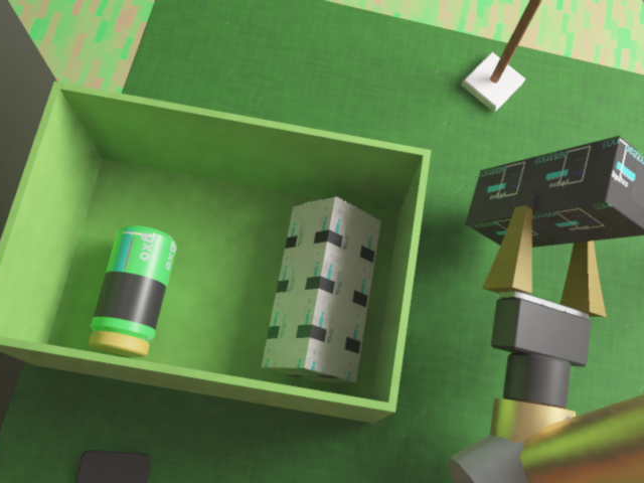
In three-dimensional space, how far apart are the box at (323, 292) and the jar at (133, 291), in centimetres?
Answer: 20.2 centimeters
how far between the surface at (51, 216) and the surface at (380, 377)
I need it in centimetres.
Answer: 38.1 centimeters
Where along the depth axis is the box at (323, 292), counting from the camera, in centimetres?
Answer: 72.1 centimeters
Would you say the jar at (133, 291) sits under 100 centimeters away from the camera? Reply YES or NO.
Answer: YES
